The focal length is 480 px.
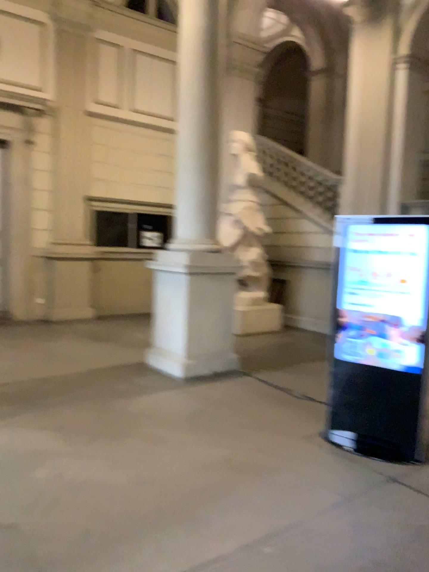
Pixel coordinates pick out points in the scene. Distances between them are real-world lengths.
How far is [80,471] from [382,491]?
1.98 m

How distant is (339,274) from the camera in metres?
3.91

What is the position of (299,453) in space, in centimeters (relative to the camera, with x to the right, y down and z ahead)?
(63, 127, 358)

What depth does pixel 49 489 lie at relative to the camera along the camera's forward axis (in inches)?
116

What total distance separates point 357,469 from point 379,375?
73 centimetres

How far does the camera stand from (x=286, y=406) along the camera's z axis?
15.1ft

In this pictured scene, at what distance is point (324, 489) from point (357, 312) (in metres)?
1.39

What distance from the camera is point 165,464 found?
3.33 metres

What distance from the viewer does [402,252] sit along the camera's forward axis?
362 centimetres

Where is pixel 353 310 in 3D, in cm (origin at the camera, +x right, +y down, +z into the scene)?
(111, 21, 385)

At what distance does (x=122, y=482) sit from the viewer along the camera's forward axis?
306cm

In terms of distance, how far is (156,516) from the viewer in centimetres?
271

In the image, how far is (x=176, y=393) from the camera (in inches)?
193

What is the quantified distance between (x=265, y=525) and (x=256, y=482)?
0.46 m

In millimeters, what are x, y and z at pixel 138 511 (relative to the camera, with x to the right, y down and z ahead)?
(-441, 1304, 2746)

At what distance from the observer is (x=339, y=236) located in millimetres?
3885
